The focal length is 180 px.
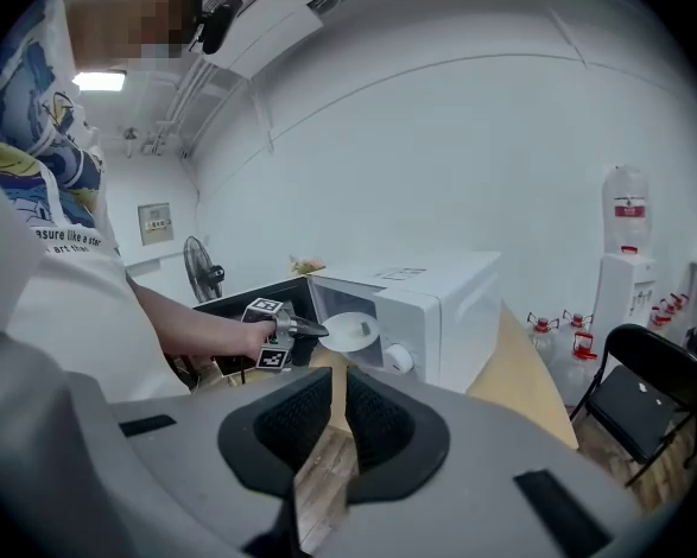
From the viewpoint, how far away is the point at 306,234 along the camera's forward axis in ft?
4.336

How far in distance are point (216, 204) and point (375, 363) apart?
2494mm

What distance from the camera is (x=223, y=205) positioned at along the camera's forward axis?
5.755 ft

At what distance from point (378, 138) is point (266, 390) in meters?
1.263

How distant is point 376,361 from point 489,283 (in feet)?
0.907

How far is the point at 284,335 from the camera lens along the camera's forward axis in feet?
1.050

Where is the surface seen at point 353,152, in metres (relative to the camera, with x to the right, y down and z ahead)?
(0.038, -0.810, 1.010)

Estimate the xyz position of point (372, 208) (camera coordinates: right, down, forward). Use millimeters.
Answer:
(148, -432, 1052)

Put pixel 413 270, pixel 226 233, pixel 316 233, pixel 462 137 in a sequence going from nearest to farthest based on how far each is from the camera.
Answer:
pixel 413 270 → pixel 462 137 → pixel 316 233 → pixel 226 233

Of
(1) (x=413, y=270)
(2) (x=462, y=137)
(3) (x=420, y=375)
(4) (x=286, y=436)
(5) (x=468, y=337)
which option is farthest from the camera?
(2) (x=462, y=137)

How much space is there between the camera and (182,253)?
1.909m

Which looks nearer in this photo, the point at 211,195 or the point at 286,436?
the point at 286,436

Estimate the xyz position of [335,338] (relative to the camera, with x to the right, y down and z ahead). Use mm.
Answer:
(-30, 140, 406)

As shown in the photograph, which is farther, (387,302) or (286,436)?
(387,302)

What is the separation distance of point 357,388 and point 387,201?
1.073 metres

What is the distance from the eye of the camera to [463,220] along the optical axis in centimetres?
84.4

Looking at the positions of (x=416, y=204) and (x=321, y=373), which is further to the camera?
(x=416, y=204)

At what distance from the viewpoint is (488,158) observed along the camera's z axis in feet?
2.297

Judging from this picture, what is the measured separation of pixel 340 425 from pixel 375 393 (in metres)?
0.310

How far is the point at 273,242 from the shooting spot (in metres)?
1.503

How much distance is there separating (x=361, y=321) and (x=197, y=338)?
1.162ft

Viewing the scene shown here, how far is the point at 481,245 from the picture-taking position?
0.830m

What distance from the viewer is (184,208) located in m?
1.903
